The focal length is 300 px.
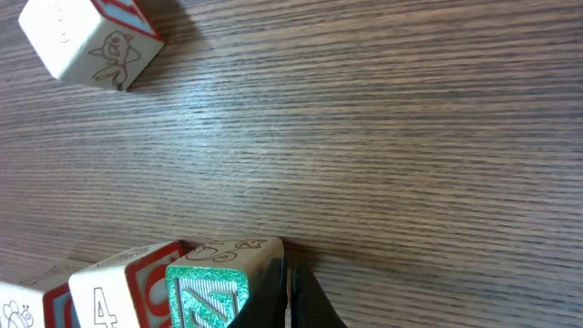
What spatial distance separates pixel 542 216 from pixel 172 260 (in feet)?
0.421

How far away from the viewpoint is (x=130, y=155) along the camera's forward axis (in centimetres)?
13.5

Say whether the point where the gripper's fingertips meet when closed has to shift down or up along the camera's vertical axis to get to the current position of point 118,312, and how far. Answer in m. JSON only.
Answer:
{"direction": "down", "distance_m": 0.017}

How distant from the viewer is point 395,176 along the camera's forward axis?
9.9 cm

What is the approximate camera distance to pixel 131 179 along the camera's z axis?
136 mm

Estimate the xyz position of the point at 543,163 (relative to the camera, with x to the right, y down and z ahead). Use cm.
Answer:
(7.4, 0.0, 8.5)

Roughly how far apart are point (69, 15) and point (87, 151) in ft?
0.221

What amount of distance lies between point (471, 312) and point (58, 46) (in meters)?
0.165

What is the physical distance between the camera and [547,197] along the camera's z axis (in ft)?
0.281

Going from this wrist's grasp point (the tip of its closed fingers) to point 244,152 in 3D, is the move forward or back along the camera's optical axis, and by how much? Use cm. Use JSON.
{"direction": "forward", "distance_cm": 2.1}

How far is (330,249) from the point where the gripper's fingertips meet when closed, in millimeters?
21

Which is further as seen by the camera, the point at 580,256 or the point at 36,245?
the point at 36,245

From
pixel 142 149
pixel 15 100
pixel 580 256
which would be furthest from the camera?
pixel 15 100

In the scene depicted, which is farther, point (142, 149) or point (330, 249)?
point (142, 149)

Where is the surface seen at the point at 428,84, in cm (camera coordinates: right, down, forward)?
(4.4, -2.5, 9.3)

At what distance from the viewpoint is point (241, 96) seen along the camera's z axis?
0.376ft

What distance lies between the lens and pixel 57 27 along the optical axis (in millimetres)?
101

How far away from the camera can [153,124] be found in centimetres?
12.9

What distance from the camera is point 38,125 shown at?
0.506ft

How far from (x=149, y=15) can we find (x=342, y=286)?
13.5 cm

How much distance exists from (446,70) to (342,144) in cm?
4.0

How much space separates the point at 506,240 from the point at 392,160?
0.137 ft

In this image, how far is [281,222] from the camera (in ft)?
0.372

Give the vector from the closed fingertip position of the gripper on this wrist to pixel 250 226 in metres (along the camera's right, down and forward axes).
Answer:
(-0.015, -0.010, 0.023)

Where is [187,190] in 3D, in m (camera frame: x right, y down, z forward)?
(-0.043, 0.012, 0.126)

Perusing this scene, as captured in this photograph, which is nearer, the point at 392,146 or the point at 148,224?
the point at 392,146

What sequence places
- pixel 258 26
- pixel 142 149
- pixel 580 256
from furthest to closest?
pixel 142 149
pixel 258 26
pixel 580 256
